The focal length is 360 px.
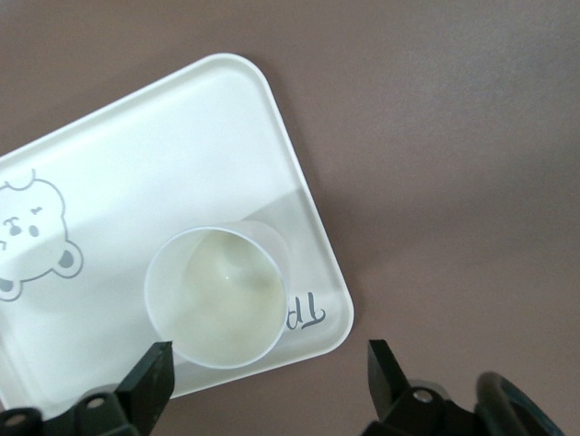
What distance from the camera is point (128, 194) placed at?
273 mm

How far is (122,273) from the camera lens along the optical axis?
28.5 cm

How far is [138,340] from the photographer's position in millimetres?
292

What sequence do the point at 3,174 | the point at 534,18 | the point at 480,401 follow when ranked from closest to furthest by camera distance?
the point at 480,401 → the point at 534,18 → the point at 3,174

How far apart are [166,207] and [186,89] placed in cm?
8.7

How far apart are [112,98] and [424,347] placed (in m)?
0.297

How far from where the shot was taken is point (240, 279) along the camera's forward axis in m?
0.271

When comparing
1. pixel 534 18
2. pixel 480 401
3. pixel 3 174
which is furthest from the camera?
pixel 3 174

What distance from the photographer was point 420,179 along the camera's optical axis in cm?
24.5

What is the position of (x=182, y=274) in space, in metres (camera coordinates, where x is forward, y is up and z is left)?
(0.241, -0.038, 0.072)

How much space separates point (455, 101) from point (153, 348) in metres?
0.228

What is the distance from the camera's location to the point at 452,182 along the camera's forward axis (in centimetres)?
24.2

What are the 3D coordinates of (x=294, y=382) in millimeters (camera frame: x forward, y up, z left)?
(281, -131, -3)

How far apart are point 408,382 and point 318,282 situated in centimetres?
14.7

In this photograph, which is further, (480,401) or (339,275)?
(339,275)

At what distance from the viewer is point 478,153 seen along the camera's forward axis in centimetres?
23.7

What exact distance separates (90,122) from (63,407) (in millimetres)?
250

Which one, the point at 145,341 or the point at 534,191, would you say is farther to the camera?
the point at 145,341

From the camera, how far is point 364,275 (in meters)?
0.260

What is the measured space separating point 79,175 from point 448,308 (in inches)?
11.64

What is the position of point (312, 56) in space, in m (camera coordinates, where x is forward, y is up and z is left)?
(0.242, 0.110, -0.015)

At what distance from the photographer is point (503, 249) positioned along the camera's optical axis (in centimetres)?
24.4

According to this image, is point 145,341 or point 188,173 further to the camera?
point 145,341
